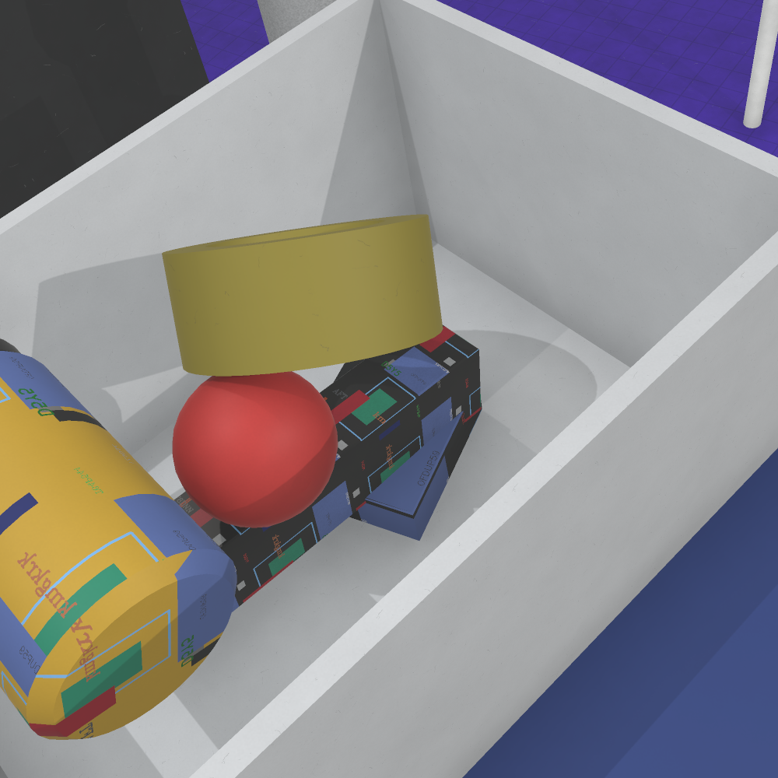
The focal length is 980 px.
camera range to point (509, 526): 12 inches
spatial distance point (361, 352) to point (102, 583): 5 inches
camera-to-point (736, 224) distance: 16 inches
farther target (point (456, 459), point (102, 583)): point (456, 459)
